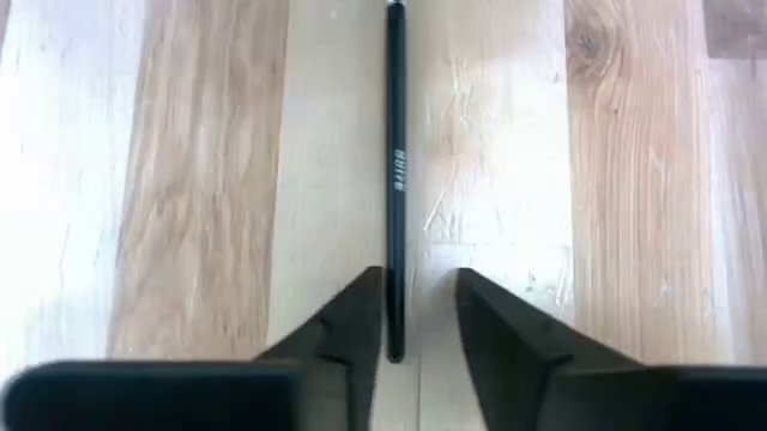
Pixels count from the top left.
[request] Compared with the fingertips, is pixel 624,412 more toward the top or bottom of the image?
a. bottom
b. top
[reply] a
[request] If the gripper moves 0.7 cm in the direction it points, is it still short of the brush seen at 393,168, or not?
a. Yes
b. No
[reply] a
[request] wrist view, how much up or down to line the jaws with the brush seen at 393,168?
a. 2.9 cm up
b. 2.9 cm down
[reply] a
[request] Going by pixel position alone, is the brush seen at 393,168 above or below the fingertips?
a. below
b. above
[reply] b
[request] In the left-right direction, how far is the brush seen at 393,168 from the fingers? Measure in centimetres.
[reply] 0.8 cm left
